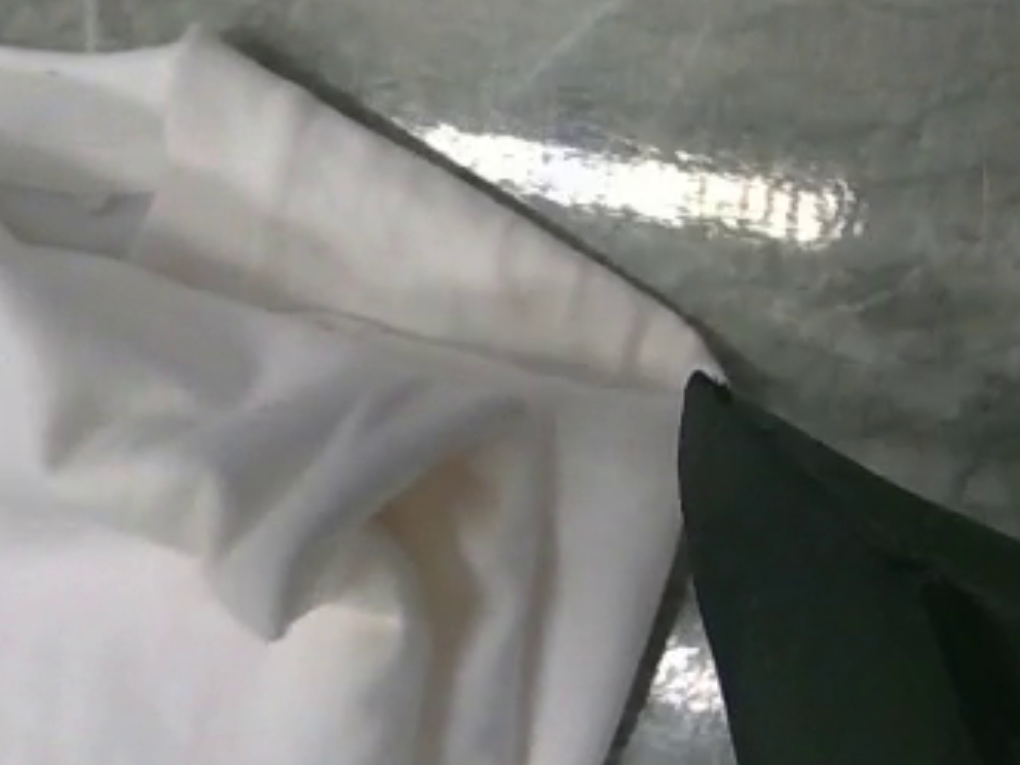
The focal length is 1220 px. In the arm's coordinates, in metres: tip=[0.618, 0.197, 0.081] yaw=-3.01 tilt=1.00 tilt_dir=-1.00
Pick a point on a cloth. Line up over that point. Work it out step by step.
Cloth: pixel (318, 572)
Going straight down, the gripper lands at: (512, 375)
Gap right in the picture ~ -0.010 m
Gap up in the picture ~ -0.025 m
Picture right, in the arm's axes = (cos(yaw), sin(yaw)) = (cos(-3.01), sin(-3.01)) = (-0.991, -0.131)
Picture up, in the arm's axes = (-sin(yaw), cos(yaw)) = (0.131, -0.991)
Move = gap right * picture right + gap up * picture up = -0.010 * (-0.991, -0.131) + (-0.025) * (0.131, -0.991) = (0.007, 0.026) m
New position = tip + move = (0.618, 0.197) + (0.007, 0.026) = (0.625, 0.223) m
Distance to move = sqrt(0.007**2 + 0.026**2) = 0.027 m
Lined up to begin with (within 0.02 m)? 0.027 >= 0.02, so no
